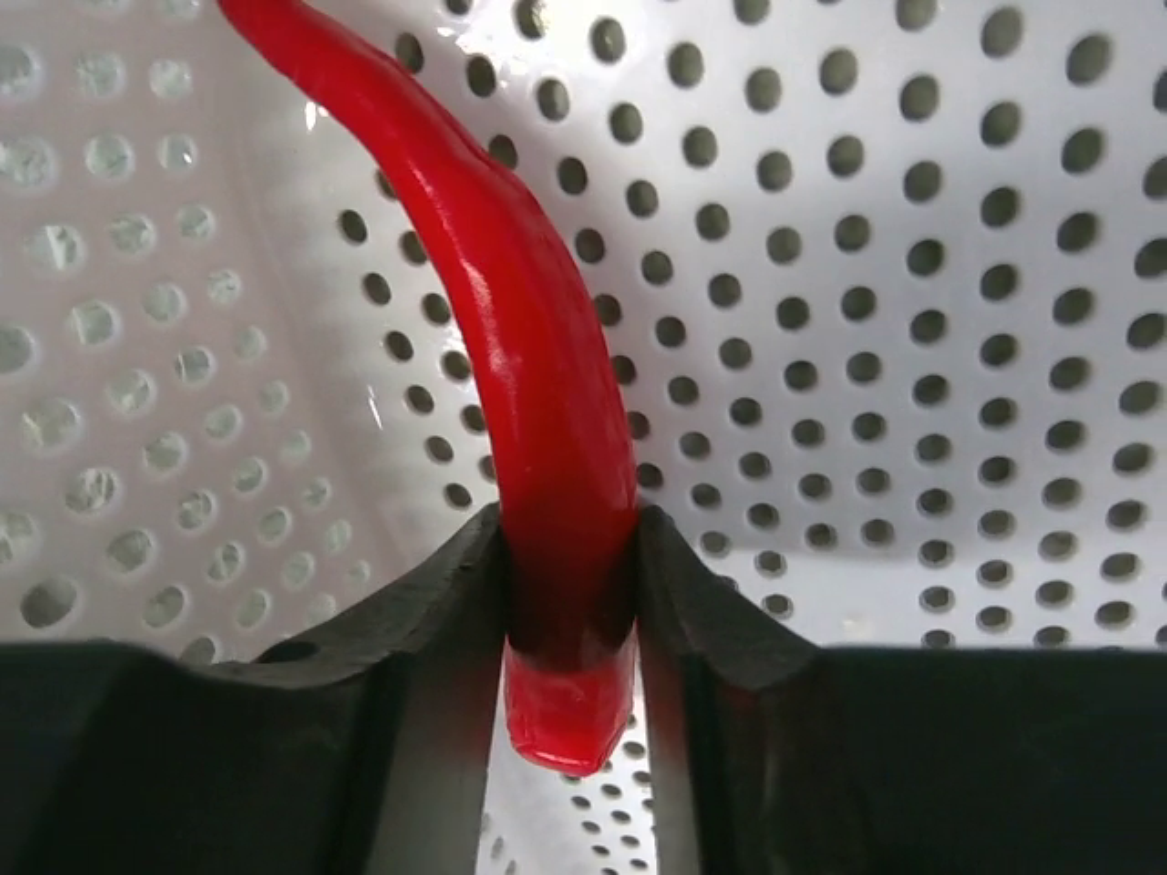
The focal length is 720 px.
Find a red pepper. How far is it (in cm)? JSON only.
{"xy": [557, 423], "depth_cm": 11.2}
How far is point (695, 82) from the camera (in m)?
0.108
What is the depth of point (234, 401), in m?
0.127
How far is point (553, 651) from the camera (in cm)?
13.2
